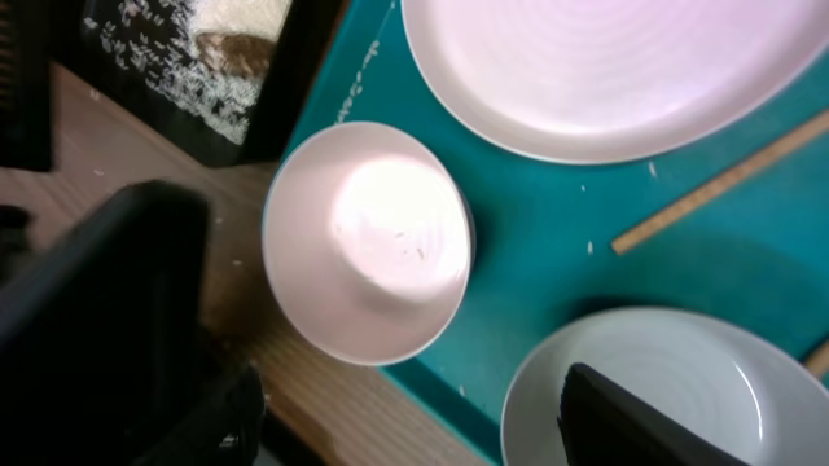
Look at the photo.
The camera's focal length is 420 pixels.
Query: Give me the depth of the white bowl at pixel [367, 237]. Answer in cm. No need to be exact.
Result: I'd estimate 26 cm.
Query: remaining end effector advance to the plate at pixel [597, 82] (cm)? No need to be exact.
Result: 13 cm or so.
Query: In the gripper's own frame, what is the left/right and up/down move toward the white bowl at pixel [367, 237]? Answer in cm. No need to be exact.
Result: Move 3 cm left and 4 cm down.
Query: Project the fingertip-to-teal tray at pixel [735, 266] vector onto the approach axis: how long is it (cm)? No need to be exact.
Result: Something like 9 cm.
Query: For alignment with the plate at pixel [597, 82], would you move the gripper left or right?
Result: Right, I think.
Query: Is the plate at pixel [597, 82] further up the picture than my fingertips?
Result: Yes.
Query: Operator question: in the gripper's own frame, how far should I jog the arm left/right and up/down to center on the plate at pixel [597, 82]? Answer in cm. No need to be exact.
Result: Move 9 cm right and 5 cm up.
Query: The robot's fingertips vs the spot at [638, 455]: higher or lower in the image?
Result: The robot's fingertips are higher in the image.
